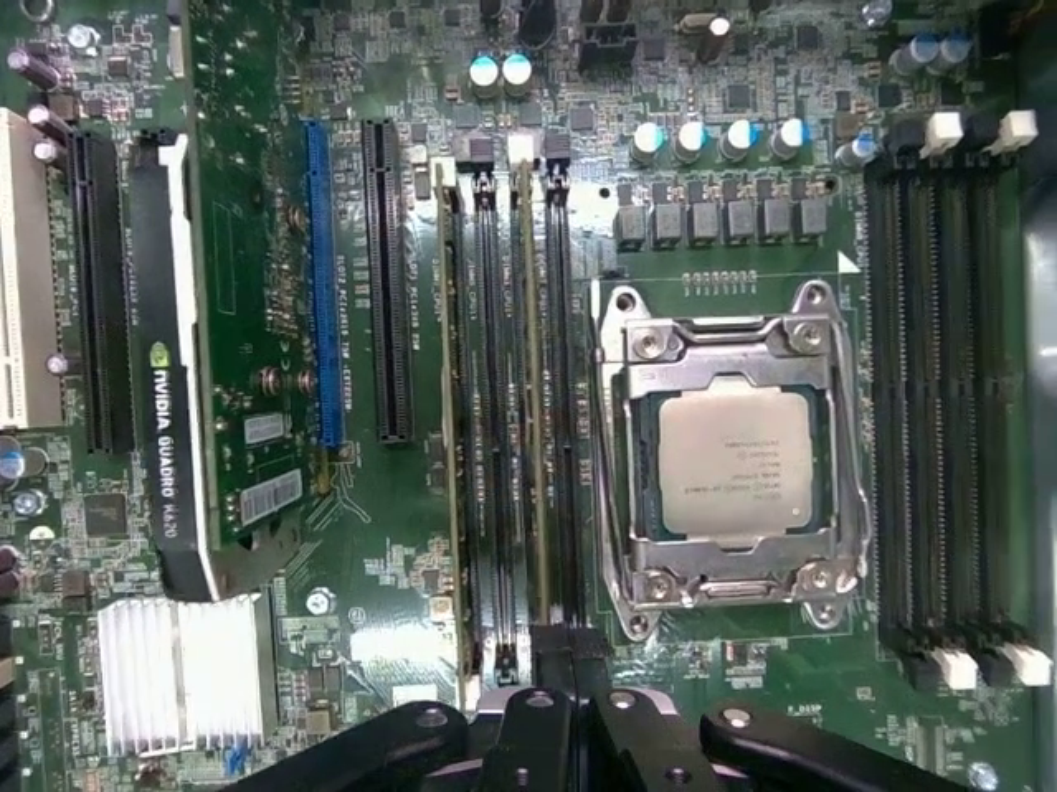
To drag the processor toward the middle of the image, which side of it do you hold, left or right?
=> left
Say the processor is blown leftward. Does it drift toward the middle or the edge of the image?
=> the middle
